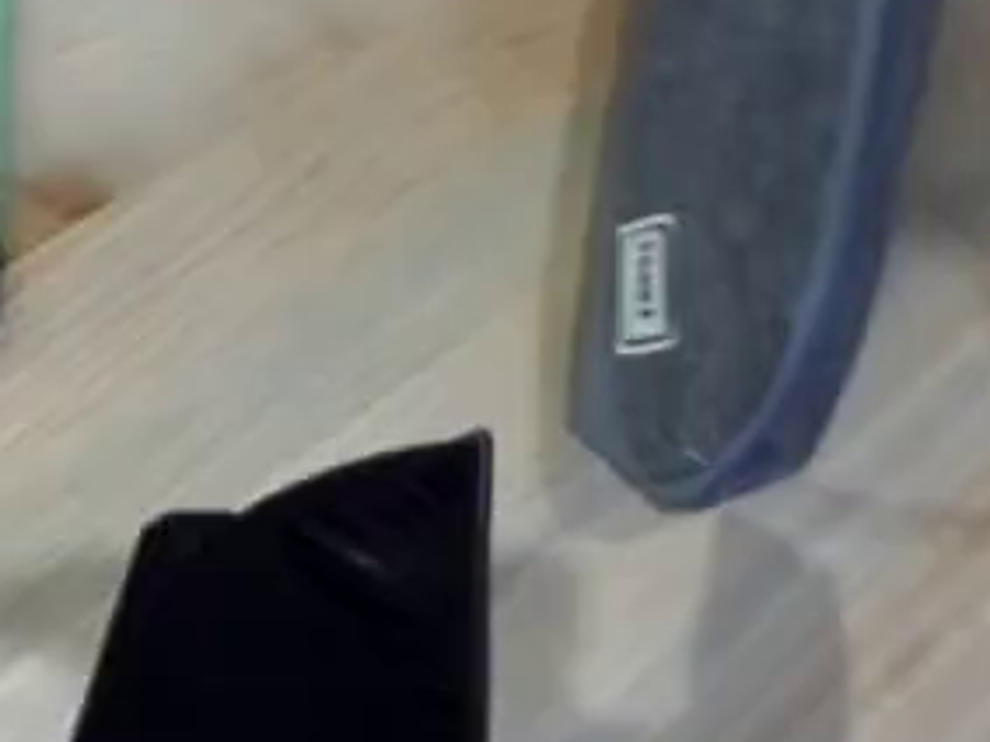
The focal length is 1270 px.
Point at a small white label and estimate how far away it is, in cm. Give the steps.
Position in the image: (648, 334)
Edge pixels: (647, 218), (647, 355)
Size in the image = 355 - 218 = 137 px
Actual size ≈ 3.6 cm
Depth = focal length * actual size / size in the image = 1270 * 3.6 / 137 = 33.4 cm
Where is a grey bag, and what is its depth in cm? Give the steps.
Position in the image: (778, 36)
Edge pixels: (621, 80), (903, 147)
Size in the image = sqrt((903 - 621)^2 + (147 - 80)^2) = 290 px
Actual size ≈ 8.2 cm
Depth = focal length * actual size / size in the image = 1270 * 8.2 / 290 = 35.9 cm
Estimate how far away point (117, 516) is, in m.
0.346
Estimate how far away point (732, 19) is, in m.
0.343
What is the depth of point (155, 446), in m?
0.353
